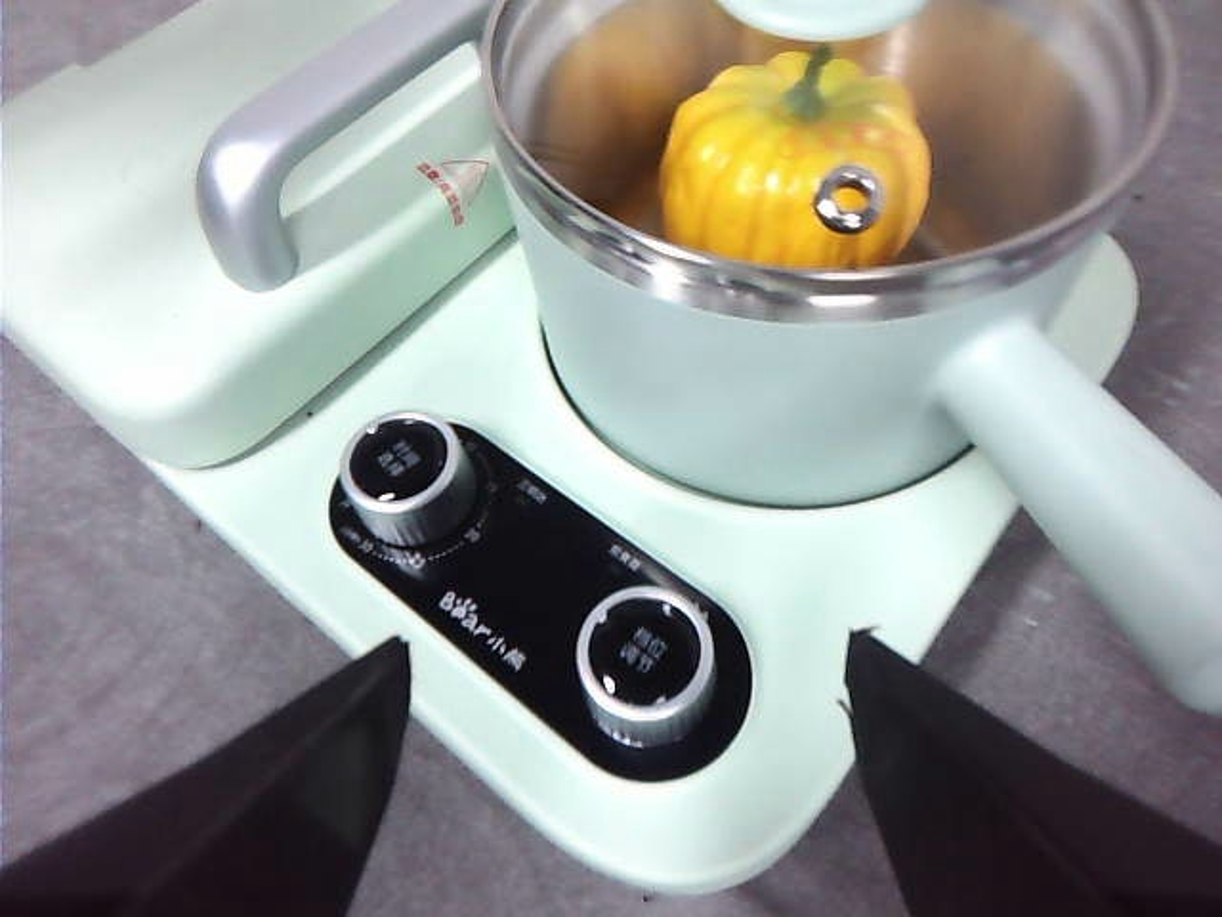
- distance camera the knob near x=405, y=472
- 0.231 meters from the camera.
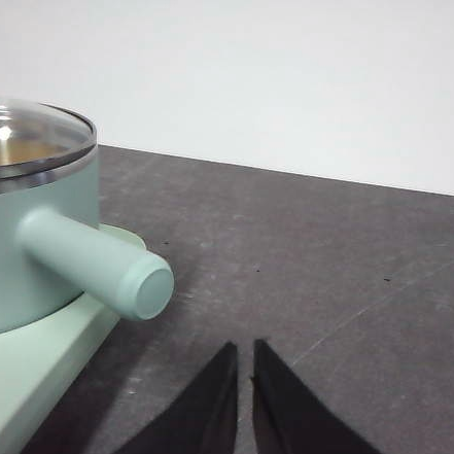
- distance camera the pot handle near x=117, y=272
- 0.201 meters from the camera.
